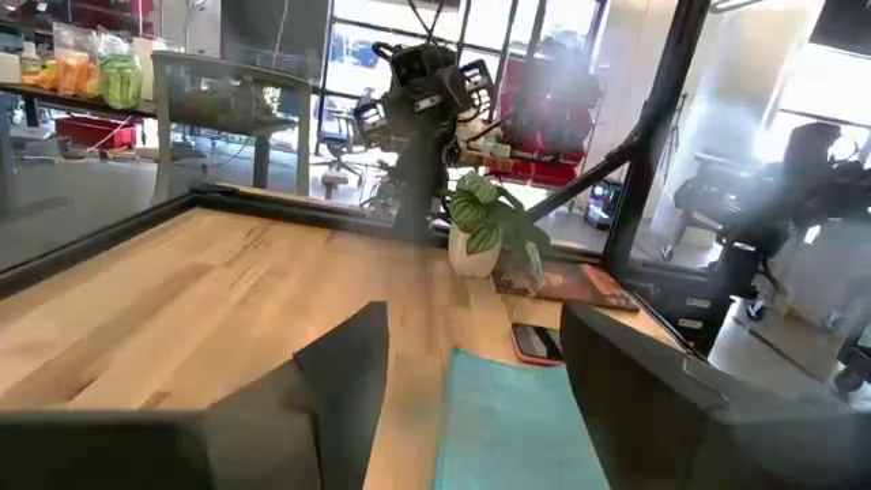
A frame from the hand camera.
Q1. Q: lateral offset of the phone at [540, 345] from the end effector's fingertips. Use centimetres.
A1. 9.6 cm right

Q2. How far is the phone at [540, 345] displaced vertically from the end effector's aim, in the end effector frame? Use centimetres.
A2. 19.8 cm down

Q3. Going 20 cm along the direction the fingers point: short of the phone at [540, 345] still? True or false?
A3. true

